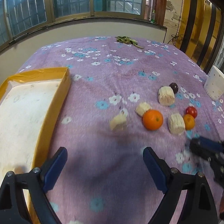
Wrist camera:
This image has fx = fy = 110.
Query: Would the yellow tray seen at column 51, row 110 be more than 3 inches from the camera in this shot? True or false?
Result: true
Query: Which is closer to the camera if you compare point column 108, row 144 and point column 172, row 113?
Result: In the comparison between point column 108, row 144 and point column 172, row 113, the closer to the camera is point column 108, row 144.
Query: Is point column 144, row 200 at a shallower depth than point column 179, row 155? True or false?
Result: true
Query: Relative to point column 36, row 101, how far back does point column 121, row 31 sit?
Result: Taking point column 36, row 101 as the reference, point column 121, row 31 is farther away by 29.7 inches.
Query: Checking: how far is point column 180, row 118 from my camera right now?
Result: Point column 180, row 118 appears at a camera distance of 6.2 inches.
